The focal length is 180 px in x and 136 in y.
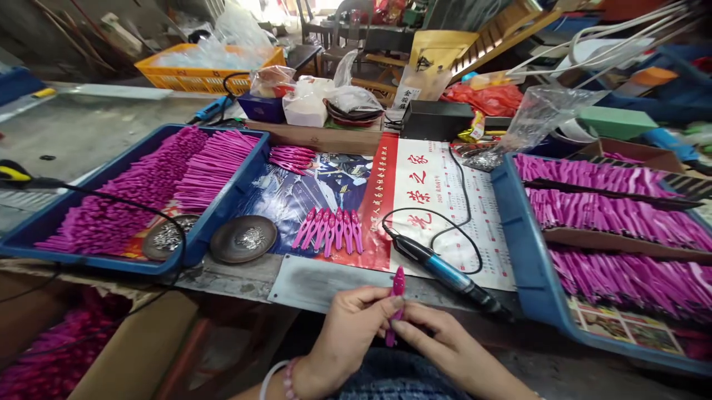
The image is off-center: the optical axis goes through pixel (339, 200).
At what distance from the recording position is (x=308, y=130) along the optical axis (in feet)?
1.453

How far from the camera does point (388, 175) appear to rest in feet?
1.489

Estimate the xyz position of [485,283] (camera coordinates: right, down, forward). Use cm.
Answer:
(25.3, 19.1, 30.4)

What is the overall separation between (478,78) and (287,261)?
946mm

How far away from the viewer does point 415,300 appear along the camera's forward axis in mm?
290

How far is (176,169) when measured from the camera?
408mm

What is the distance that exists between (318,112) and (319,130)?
5.9 centimetres

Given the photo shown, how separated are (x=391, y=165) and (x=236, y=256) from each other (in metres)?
0.446

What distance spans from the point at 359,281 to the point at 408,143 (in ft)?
1.646

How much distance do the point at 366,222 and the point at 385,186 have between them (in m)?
0.139

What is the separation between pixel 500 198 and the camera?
15.31 inches

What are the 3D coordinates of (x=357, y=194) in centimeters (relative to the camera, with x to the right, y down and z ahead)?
(4.2, -1.9, 41.7)

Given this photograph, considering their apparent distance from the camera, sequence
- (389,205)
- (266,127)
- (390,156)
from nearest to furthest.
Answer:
(389,205) < (266,127) < (390,156)

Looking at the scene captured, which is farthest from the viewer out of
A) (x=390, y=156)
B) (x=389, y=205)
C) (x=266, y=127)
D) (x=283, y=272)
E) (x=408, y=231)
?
(x=390, y=156)

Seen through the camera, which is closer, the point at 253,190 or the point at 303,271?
the point at 303,271

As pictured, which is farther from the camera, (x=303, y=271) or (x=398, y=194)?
(x=398, y=194)

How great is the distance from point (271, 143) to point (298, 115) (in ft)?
0.454

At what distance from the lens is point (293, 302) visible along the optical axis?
279 millimetres

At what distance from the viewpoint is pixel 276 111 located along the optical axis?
39.4cm

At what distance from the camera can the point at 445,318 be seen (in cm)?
19.9

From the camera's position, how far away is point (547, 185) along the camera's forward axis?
32.8cm

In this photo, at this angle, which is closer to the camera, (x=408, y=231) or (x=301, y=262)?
(x=301, y=262)

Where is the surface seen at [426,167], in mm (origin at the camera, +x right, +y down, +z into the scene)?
(236, -119, 475)
